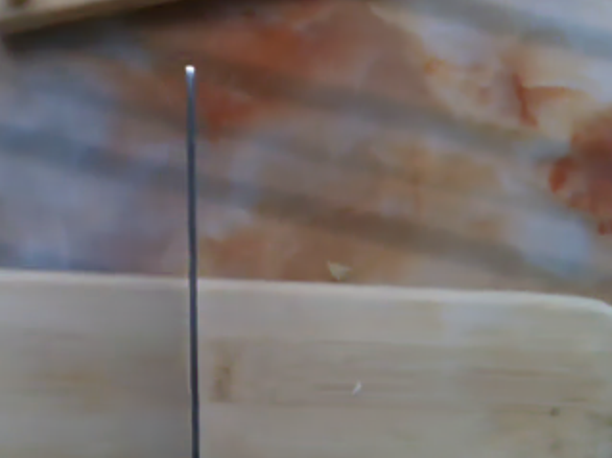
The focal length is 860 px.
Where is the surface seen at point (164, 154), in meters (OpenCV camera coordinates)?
(-0.048, -0.025, 0.290)

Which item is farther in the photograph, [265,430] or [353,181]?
[353,181]

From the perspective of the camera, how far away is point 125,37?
0.948ft

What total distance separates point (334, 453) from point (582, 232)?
0.371 feet

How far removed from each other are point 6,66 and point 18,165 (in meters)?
0.033

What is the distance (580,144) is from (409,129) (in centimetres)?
5.8

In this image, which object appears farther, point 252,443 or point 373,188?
point 373,188

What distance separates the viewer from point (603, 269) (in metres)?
0.308

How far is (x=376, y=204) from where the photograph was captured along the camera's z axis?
0.979ft

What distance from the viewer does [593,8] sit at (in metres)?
0.309

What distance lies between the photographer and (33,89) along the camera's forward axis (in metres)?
0.285

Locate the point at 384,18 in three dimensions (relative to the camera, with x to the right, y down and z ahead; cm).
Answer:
(2.6, -7.1, 30.0)

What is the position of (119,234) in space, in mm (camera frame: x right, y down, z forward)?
(-63, 2, 287)

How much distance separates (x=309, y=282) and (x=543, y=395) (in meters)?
0.083

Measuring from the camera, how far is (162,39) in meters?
0.290

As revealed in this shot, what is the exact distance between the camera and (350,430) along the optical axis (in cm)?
28.0

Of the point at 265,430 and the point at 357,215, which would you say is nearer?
the point at 265,430

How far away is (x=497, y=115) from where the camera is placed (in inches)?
11.98

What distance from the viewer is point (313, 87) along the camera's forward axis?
11.68 inches

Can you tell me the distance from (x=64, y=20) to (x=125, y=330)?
0.103m

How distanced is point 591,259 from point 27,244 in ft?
0.627
